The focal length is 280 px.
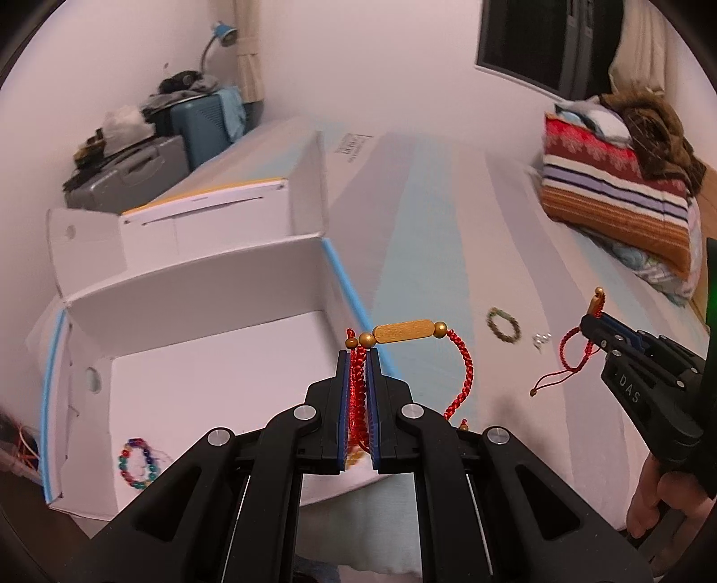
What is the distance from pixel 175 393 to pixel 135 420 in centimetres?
7.1

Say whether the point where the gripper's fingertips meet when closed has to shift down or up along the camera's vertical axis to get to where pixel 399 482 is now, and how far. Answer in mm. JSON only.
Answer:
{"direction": "down", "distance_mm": 152}

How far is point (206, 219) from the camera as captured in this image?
1.406 feet

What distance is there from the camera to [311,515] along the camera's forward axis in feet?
0.650

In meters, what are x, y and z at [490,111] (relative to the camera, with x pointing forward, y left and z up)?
(0.906, -0.585, 0.802)

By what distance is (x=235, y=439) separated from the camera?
0.206 ft

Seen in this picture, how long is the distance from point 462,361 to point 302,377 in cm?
19.9

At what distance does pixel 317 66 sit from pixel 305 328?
1.210m

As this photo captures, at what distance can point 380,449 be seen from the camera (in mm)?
65

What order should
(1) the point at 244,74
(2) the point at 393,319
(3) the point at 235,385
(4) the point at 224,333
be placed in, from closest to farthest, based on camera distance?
1. (3) the point at 235,385
2. (4) the point at 224,333
3. (2) the point at 393,319
4. (1) the point at 244,74

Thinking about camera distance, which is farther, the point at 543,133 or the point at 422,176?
the point at 543,133

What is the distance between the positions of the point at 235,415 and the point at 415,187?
71.1 centimetres

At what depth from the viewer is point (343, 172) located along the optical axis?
772 millimetres

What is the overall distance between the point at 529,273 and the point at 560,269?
0.130m

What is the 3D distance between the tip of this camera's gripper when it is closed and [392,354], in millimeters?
208

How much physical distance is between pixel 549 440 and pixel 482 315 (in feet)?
0.694

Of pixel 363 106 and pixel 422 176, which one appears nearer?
pixel 422 176

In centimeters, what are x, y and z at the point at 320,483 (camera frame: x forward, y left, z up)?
(22.0, 3.5, -18.3)

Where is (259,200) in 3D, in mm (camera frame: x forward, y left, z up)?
(459, 177, 171)

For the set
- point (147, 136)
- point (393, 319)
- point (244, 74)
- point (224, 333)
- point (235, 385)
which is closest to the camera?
point (235, 385)

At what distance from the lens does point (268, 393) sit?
280 mm

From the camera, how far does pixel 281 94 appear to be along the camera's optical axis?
102.8 centimetres

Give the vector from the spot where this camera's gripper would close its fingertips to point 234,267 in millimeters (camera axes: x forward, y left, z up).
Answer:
(138, 127, 63)

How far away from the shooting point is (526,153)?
972mm

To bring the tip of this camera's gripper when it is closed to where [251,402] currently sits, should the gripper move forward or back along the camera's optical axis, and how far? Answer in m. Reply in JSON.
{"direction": "forward", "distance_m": 0.139}

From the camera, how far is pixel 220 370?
29.1 centimetres

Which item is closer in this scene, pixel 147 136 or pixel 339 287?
pixel 339 287
